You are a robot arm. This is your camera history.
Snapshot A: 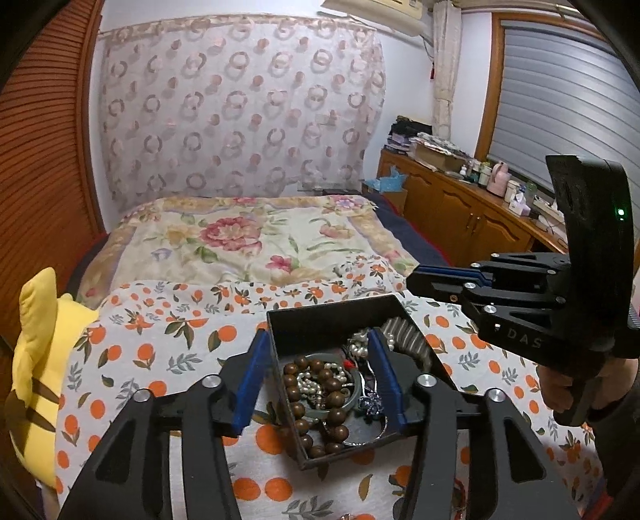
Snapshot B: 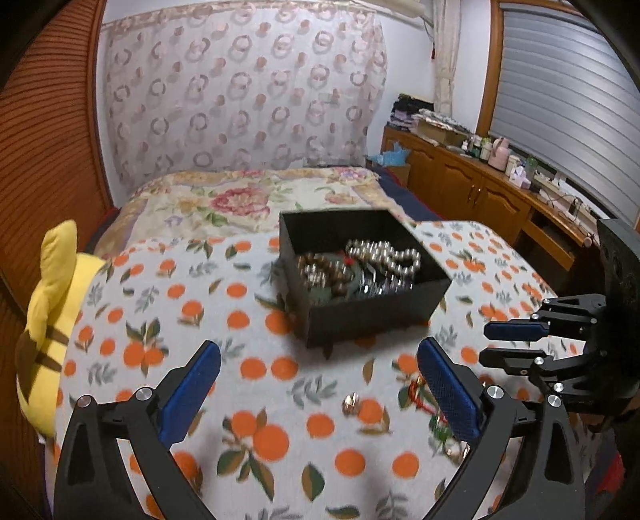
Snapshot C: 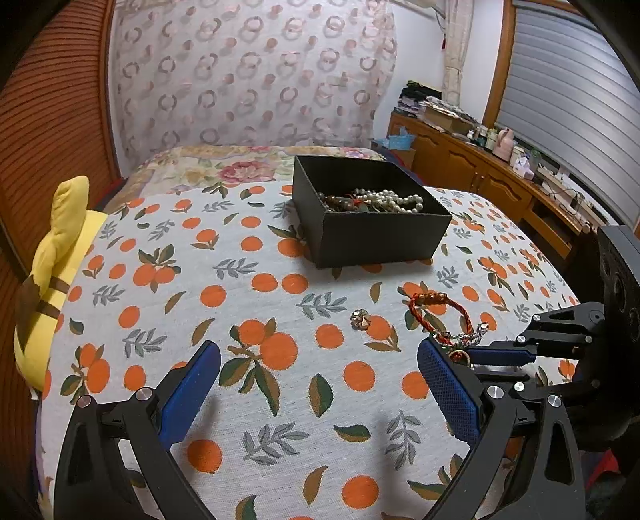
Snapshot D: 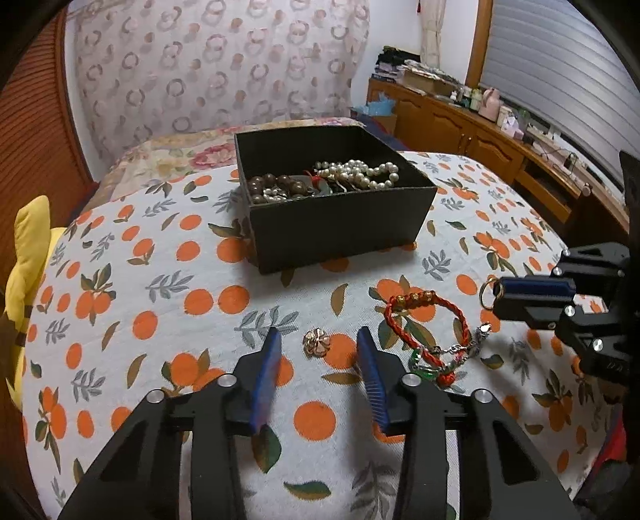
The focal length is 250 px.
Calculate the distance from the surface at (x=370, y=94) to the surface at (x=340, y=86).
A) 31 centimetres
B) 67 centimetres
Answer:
A
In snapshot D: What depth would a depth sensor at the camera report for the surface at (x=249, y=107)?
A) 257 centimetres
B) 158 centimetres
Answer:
B
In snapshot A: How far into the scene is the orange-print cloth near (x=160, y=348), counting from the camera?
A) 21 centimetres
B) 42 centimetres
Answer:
A
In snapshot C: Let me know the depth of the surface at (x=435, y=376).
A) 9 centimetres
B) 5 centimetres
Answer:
A
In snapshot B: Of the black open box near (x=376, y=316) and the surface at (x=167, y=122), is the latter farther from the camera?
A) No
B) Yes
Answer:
B
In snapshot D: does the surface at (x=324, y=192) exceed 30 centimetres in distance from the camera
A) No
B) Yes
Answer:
A
